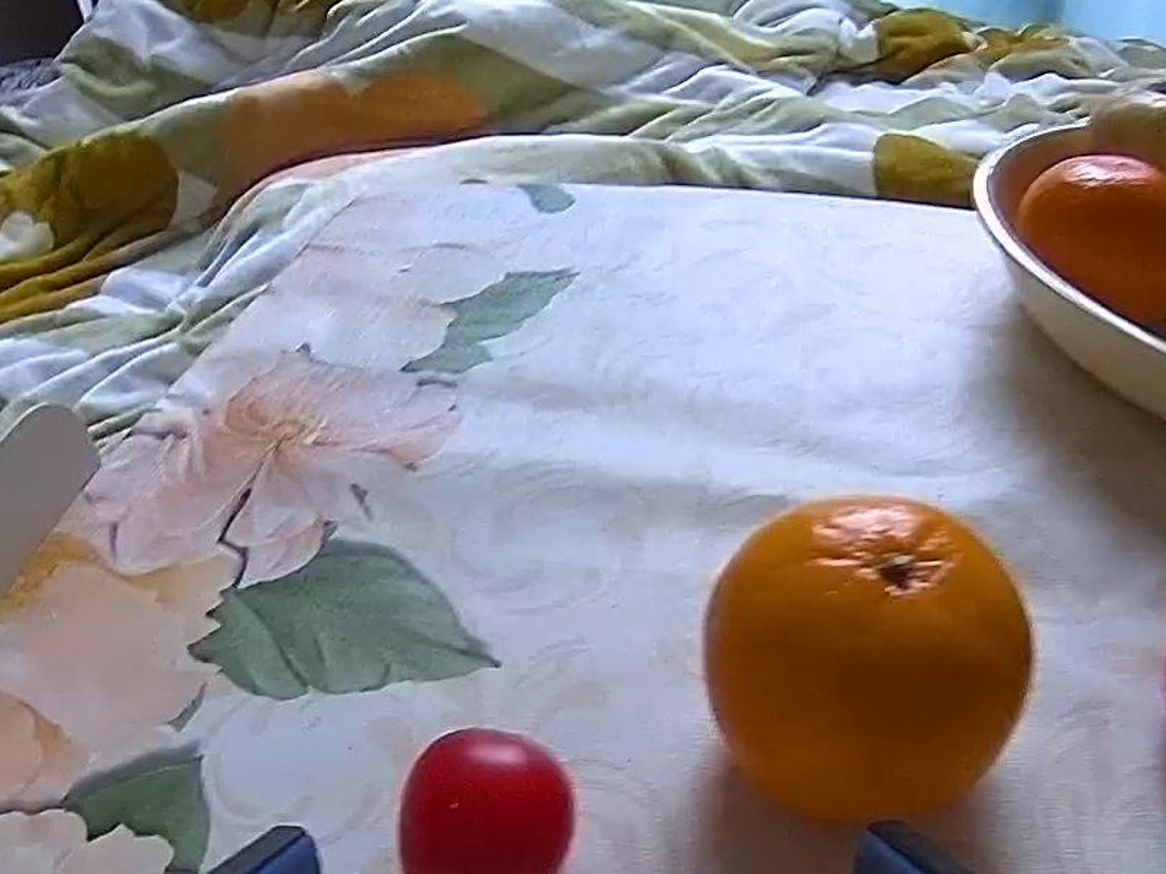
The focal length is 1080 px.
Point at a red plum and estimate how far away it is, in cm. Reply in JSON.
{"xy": [486, 825], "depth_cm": 16.9}
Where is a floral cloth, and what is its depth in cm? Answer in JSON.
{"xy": [589, 340], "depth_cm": 30.9}
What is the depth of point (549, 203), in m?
0.385
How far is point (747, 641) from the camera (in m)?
0.171
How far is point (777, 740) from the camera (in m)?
0.168
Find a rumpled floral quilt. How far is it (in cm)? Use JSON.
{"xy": [10, 225], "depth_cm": 82.2}
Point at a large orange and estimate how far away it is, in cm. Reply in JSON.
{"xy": [867, 657], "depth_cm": 16.1}
